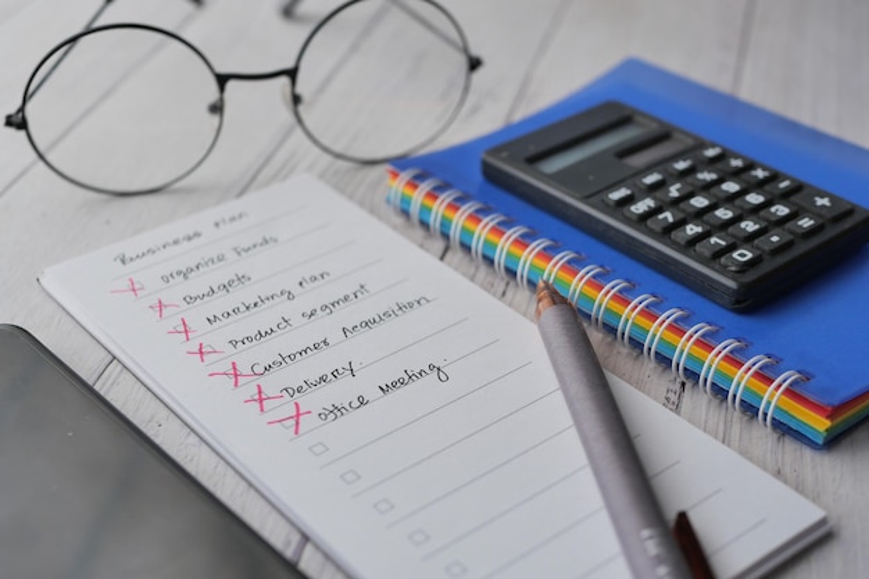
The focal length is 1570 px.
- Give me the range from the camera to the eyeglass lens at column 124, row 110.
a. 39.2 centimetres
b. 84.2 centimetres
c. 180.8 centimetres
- a. 39.2 centimetres
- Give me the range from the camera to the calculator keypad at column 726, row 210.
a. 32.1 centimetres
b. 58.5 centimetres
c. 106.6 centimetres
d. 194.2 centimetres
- a. 32.1 centimetres
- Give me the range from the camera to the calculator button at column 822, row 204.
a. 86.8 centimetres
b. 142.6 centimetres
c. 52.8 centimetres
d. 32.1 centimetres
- d. 32.1 centimetres
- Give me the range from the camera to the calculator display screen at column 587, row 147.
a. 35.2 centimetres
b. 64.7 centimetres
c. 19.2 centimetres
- a. 35.2 centimetres
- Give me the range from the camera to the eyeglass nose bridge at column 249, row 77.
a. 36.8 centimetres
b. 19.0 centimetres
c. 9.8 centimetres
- a. 36.8 centimetres
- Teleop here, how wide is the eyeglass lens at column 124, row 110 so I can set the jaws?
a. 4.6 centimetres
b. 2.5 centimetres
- a. 4.6 centimetres
